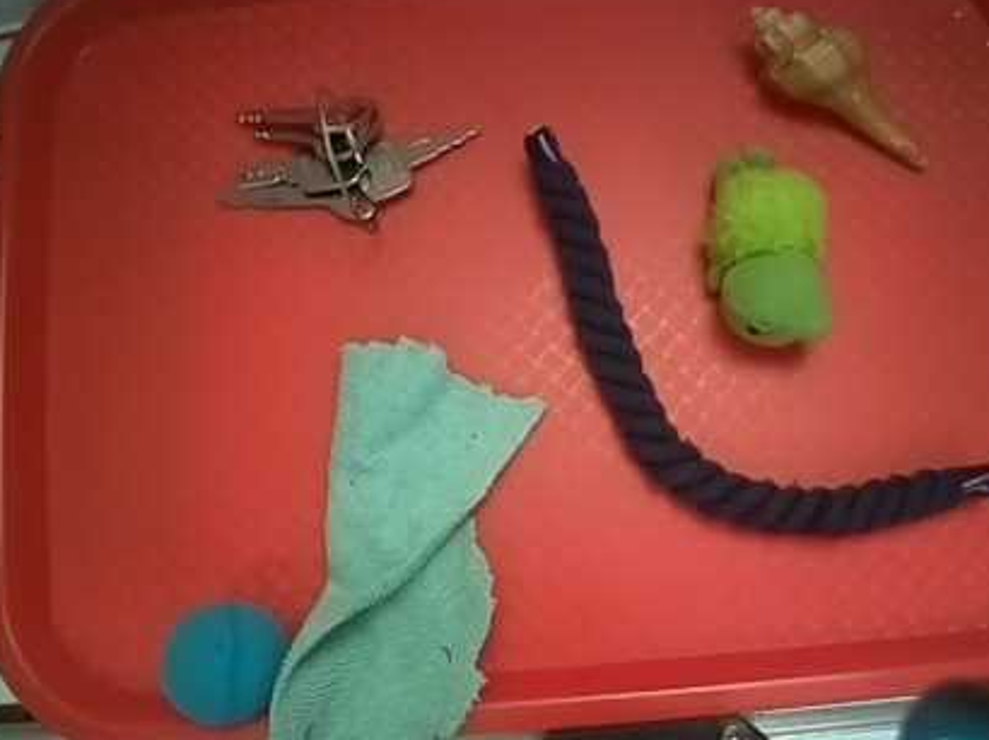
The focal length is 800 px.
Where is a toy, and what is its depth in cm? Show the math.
Location: (765, 242)
Opposite edges: (710, 251), (824, 245)
Apparent size = √((824 − 710)² + (251 − 245)²) = 114 px
Real size ≈ 3.8 cm
Distance = focal length × real size ÷ apparent size = 800 × 3.8 ÷ 114 = 26.7 cm
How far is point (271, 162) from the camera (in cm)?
29.2
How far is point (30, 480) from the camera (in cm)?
27.4
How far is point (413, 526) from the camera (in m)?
0.274
